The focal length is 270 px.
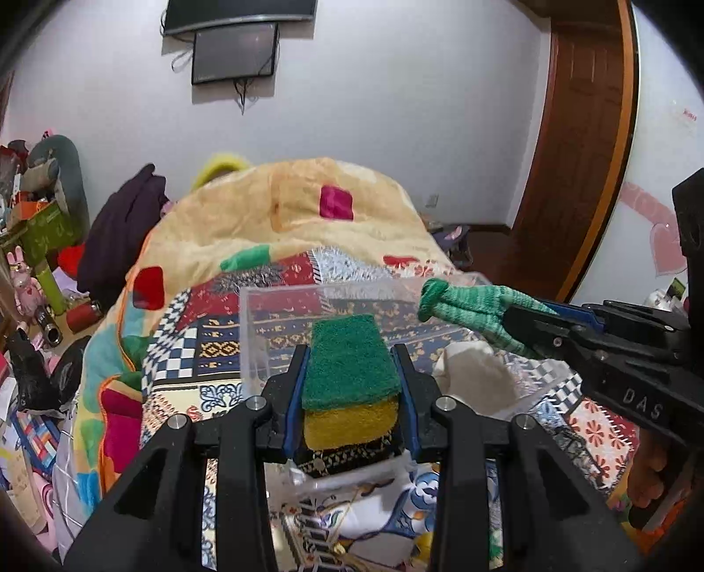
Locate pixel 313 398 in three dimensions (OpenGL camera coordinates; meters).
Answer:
(-0.013, -0.039, -0.085)

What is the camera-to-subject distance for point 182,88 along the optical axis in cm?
84.5

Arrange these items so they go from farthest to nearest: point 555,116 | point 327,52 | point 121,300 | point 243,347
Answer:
point 555,116
point 327,52
point 121,300
point 243,347

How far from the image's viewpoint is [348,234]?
21.91 inches

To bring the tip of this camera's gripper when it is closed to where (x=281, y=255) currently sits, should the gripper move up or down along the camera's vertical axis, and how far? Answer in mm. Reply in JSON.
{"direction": "up", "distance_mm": 83}

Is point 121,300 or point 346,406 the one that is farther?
point 121,300

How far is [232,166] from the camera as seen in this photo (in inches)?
46.43

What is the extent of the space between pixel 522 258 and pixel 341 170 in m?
1.76

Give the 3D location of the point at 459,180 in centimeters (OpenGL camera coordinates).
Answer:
(74.1, 71.9, -167.8)

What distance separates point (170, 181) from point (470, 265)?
1772 millimetres

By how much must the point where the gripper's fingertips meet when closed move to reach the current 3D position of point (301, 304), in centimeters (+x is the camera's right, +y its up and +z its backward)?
(-4.5, 1.7, -10.4)

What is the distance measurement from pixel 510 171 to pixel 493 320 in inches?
86.24

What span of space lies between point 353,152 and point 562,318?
146.6 cm

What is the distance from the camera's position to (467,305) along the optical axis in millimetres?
145

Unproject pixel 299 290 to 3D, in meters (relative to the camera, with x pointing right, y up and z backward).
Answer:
(-0.045, -0.005, -0.225)

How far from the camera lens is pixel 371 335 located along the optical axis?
0.397 ft

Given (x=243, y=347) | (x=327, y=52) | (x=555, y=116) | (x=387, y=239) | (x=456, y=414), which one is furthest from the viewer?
(x=555, y=116)

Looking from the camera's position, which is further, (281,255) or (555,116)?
(555,116)

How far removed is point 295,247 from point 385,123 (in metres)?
1.21

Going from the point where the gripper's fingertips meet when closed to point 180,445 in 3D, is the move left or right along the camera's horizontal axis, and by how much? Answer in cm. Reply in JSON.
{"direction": "left", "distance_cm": 4.8}

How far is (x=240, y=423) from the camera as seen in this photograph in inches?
2.63

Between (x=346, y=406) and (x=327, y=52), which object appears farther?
(x=327, y=52)

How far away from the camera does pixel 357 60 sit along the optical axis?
103.3cm

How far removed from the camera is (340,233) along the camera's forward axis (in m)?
0.55

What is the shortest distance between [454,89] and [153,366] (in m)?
1.83

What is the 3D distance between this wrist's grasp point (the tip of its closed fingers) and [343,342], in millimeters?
17

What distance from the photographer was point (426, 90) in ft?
4.01
